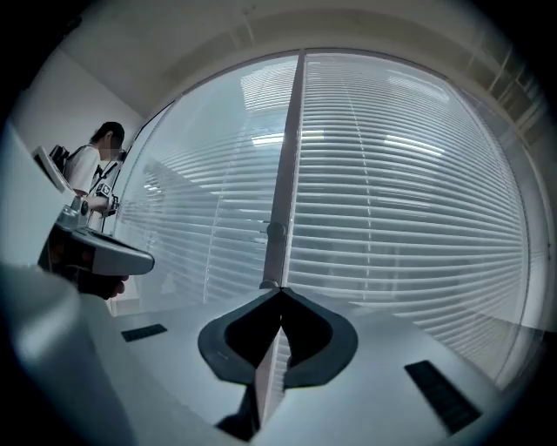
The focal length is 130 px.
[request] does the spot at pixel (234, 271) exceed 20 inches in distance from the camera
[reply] No.
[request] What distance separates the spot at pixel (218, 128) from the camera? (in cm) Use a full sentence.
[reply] Looking through the camera, the spot at pixel (218, 128) is about 39.9 centimetres away.
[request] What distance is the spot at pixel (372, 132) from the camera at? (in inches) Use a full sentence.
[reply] The spot at pixel (372, 132) appears at a camera distance of 9.5 inches.
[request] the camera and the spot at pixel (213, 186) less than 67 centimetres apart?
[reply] Yes.
